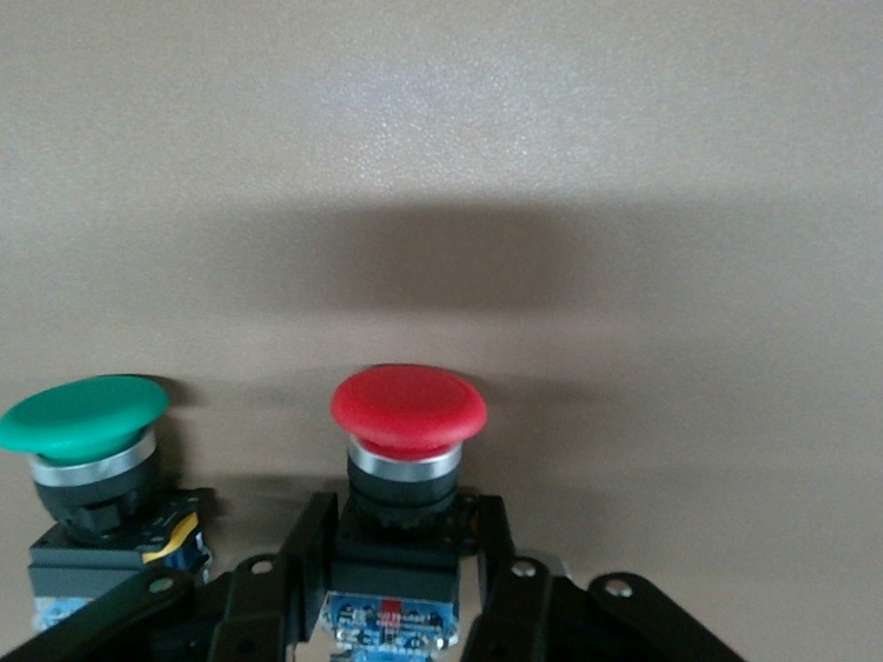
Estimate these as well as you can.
Which direction, right or left in the image, do you nudge the green-capped button seen at [80, 421] to move it nearer the red button seen at [409, 413]?

right

If the green-capped button seen at [80, 421] were stacked directly on top of the red button seen at [409, 413], which way would the green-capped button seen at [80, 421] have to shift sideways in the image: right or left?

right

